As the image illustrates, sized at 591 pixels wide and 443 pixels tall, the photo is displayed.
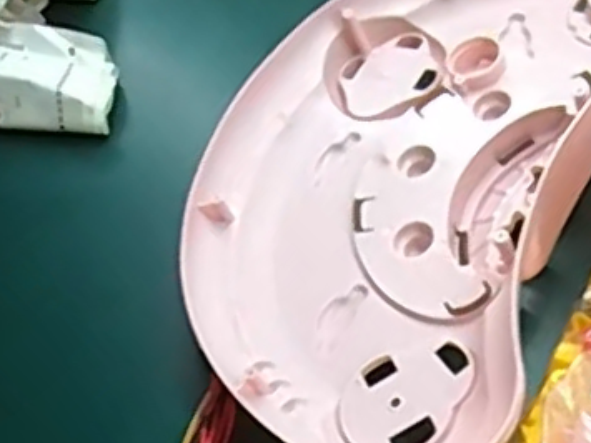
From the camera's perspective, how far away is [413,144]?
1.689ft

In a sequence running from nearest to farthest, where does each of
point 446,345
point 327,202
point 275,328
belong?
point 446,345
point 275,328
point 327,202

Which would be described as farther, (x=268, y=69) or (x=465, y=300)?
(x=268, y=69)

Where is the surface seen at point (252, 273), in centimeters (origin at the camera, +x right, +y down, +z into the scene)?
(-2.2, 2.8, 50.3)

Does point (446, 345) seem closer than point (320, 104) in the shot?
Yes

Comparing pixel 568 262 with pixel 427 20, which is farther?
pixel 427 20

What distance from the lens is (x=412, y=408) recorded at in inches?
16.55

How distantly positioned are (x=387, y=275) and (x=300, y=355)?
0.059m

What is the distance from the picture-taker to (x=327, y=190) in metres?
0.536

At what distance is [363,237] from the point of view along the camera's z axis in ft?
1.605

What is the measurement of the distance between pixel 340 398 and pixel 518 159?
0.165 metres

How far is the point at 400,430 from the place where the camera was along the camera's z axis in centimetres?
41.8

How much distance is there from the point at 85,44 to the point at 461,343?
12.19 inches

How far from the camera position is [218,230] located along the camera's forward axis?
513mm

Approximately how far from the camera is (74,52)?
59.4cm

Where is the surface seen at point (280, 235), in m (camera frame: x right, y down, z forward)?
(-0.008, 0.008, 0.518)

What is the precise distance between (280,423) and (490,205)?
0.533 feet

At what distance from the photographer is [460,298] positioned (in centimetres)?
44.4

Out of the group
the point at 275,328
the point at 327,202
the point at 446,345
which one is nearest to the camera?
the point at 446,345

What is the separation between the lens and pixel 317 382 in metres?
0.451

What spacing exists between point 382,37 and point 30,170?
0.723 ft

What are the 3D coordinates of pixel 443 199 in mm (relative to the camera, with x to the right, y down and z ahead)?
(76, -12, 483)

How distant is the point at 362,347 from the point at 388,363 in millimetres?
20
